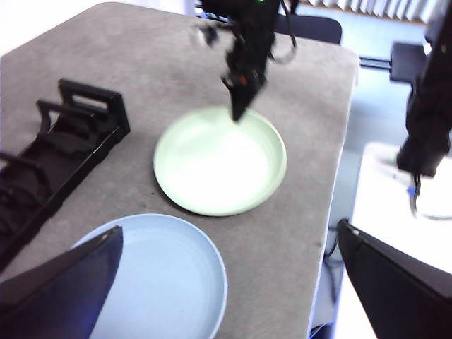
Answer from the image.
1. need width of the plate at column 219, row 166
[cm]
About 21.1 cm across.
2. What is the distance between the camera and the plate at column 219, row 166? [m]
Roughly 0.523 m from the viewpoint.
